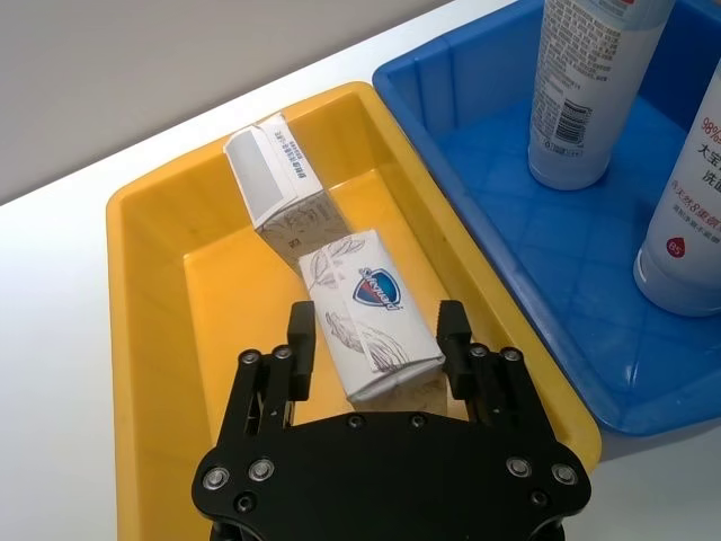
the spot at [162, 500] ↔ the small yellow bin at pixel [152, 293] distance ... 0.120 meters
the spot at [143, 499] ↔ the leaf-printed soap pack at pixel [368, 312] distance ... 0.123 meters
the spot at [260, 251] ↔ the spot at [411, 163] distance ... 0.134 meters
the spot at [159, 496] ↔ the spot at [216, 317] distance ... 0.127 meters
